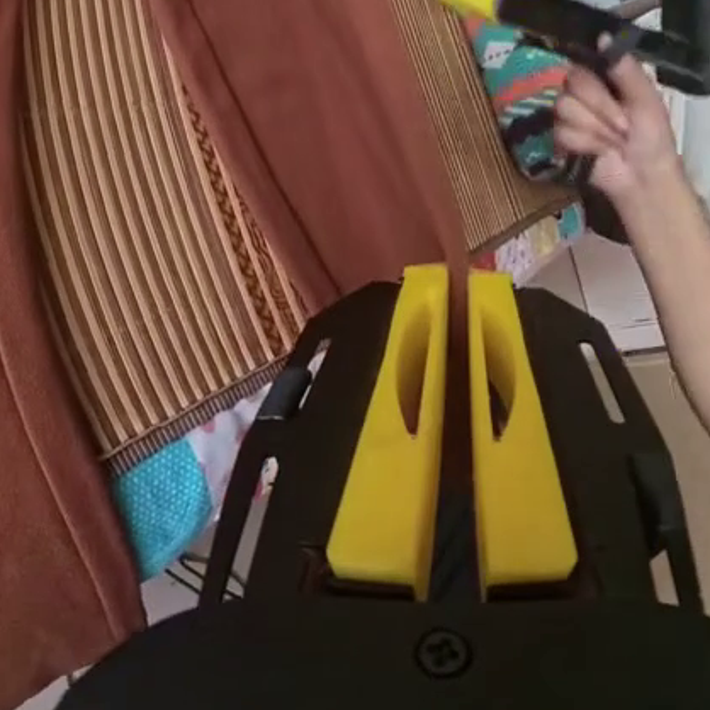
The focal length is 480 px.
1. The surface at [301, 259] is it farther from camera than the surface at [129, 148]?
yes
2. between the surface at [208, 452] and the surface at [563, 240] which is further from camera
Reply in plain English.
Looks like the surface at [563, 240].
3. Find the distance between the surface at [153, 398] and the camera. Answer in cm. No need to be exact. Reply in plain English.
22 cm from the camera.
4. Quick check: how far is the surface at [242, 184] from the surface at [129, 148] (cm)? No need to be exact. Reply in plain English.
About 7 cm.
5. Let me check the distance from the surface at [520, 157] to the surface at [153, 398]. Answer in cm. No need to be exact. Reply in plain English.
I'd say 51 cm.
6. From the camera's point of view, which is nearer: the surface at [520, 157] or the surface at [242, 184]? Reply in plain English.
The surface at [242, 184], I think.
